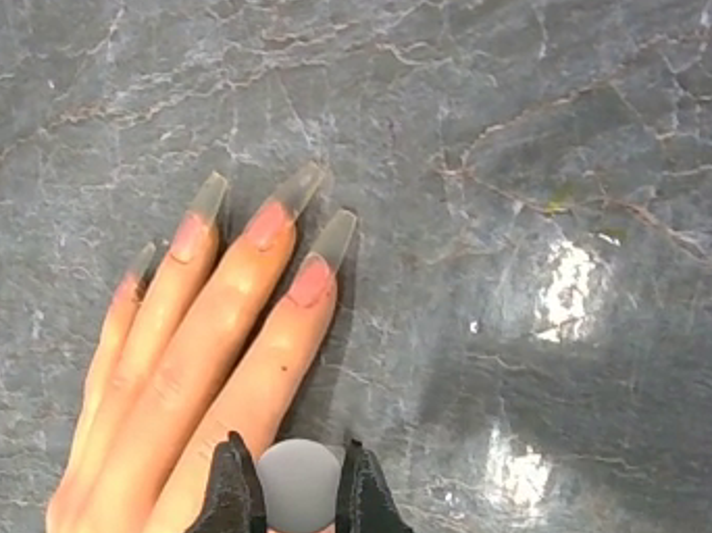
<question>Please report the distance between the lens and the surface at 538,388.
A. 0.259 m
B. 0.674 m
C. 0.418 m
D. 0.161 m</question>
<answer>D</answer>
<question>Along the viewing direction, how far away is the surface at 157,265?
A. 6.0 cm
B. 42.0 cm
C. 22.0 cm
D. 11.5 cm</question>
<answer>C</answer>
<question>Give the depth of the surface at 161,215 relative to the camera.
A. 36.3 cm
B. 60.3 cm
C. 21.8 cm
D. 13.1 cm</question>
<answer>C</answer>
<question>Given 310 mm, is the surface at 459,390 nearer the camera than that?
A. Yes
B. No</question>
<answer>A</answer>
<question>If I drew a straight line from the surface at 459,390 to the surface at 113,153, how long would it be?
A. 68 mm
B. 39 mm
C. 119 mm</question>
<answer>C</answer>
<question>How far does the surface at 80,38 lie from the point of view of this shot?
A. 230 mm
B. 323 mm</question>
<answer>A</answer>
